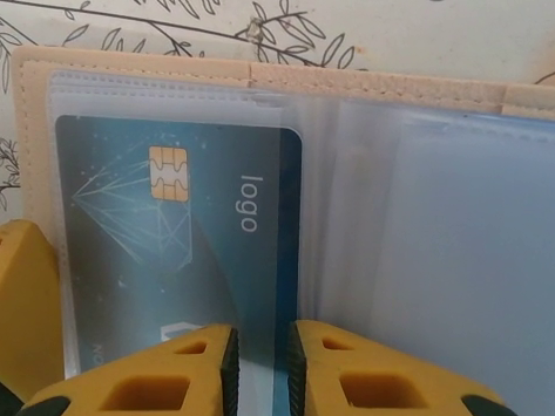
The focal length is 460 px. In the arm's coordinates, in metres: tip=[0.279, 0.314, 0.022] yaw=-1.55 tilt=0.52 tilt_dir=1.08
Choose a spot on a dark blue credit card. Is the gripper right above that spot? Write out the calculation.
Dark blue credit card: pixel (178, 237)
Going straight down, the gripper lands at: (269, 340)
Error right in the image: about -0.019 m
Error up in the image: about 0.020 m
Image right, in the arm's axes = (cos(yaw), sin(yaw)) = (cos(-1.55), sin(-1.55)) = (0.021, -1.000)
Image up, in the arm's axes = (-sin(yaw), cos(yaw)) = (1.000, 0.021)
Move = error right * image right + error up * image up = -0.019 * (0.021, -1.000) + 0.020 * (1.000, 0.021) = (0.020, 0.019) m
Target = tip + move = (0.279, 0.314) + (0.020, 0.019) = (0.299, 0.333) m
Distance to move = sqrt(0.020^2 + 0.019^2) = 0.028 m
Lined up (within 0.02 m)? 0.028 >= 0.02, so no
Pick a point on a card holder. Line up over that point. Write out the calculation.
Card holder: pixel (149, 70)
Going straight down, the gripper lands at: (269, 340)
Error right in the image: about -0.027 m
Error up in the image: about 0.055 m
Image right, in the arm's axes = (cos(yaw), sin(yaw)) = (cos(-1.55), sin(-1.55)) = (0.021, -1.000)
Image up, in the arm's axes = (-sin(yaw), cos(yaw)) = (1.000, 0.021)
Move = error right * image right + error up * image up = -0.027 * (0.021, -1.000) + 0.055 * (1.000, 0.021) = (0.054, 0.028) m
Target = tip + move = (0.279, 0.314) + (0.054, 0.028) = (0.333, 0.342) m
Distance to move = sqrt(0.054^2 + 0.028^2) = 0.061 m
Lined up before the move (within 0.02 m)? 0.061 >= 0.02, so no
